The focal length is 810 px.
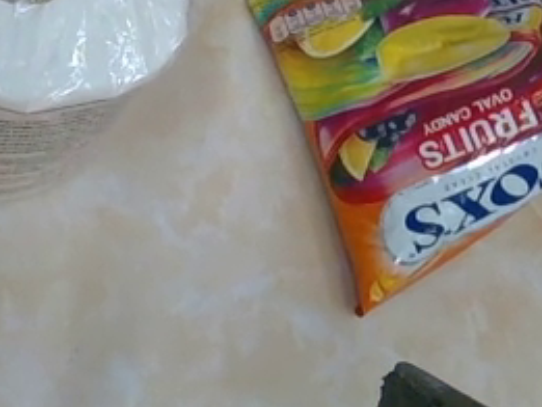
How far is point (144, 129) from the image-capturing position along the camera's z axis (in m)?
0.353

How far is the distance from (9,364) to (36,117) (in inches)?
4.73

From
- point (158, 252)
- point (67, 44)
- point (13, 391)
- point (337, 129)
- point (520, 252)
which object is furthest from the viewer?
point (520, 252)

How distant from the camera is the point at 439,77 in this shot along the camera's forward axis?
0.358 metres

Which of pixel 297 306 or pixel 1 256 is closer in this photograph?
pixel 1 256

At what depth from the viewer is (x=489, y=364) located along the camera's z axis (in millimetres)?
406

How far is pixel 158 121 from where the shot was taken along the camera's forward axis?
35.7 cm

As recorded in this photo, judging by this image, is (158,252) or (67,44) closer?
(67,44)

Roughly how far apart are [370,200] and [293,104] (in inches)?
2.57

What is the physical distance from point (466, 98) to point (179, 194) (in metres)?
0.123

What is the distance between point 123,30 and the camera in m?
0.236

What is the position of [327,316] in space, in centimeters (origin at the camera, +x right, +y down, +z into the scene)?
(2.4, 5.1, 37.2)

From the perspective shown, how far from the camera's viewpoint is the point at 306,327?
36.5cm

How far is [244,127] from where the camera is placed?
1.236 feet

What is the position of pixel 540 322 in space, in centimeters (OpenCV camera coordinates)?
(13.3, 6.0, 42.7)

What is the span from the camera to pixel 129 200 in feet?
1.122

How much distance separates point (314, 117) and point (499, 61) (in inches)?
3.02

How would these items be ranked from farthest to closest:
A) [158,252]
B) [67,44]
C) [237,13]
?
[237,13] → [158,252] → [67,44]

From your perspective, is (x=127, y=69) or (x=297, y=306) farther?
(x=297, y=306)

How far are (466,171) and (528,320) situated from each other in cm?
11.6

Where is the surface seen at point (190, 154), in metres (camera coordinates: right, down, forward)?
(-0.036, -0.021, 0.361)

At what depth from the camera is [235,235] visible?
0.361 m

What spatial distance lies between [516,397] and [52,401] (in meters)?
0.227
